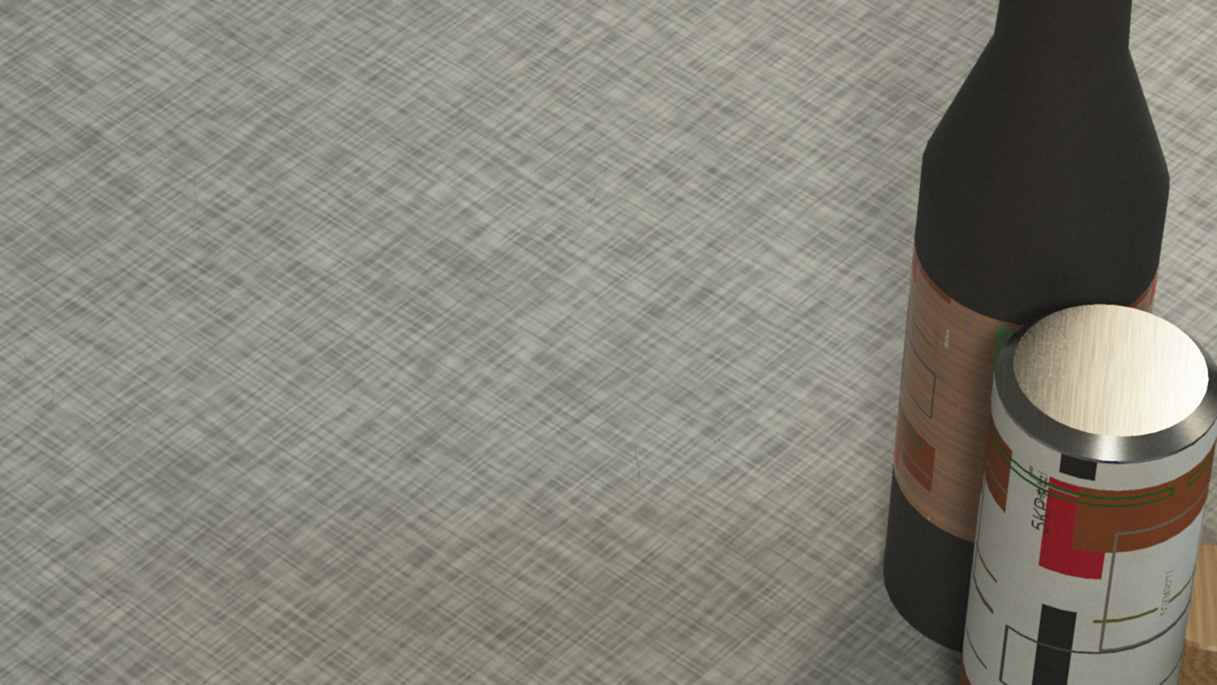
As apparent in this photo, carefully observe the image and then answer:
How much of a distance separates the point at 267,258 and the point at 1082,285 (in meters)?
0.284

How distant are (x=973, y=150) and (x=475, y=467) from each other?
7.93 inches

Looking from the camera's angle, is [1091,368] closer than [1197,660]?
Yes

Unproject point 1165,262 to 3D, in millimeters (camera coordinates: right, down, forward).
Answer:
(157, -22, 1298)

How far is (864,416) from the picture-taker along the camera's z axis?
1.248 meters

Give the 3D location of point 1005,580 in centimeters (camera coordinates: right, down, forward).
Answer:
(9.4, 5.6, 108.9)

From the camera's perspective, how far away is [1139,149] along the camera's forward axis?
3.575 feet

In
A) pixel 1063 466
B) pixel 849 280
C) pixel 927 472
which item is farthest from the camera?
pixel 849 280

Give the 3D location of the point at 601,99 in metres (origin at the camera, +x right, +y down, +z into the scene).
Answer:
(-0.002, -0.071, 1.345)

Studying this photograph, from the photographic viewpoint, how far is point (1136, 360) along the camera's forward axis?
1.068 meters

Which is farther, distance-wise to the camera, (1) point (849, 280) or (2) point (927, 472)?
(1) point (849, 280)

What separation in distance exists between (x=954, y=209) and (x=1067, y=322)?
0.134ft

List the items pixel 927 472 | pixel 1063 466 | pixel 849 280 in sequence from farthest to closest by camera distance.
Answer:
pixel 849 280, pixel 927 472, pixel 1063 466

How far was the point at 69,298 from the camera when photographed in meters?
1.275

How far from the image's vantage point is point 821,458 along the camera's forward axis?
4.053 feet

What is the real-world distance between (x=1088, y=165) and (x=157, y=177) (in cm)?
33.5

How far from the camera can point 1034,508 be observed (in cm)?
106.7

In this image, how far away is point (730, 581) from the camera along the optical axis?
1200 mm

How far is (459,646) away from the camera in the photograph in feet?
3.872

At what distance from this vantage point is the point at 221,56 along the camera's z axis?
4.446ft

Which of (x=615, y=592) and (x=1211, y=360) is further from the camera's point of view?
(x=615, y=592)

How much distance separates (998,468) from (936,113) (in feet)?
0.943

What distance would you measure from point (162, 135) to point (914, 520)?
28.2cm
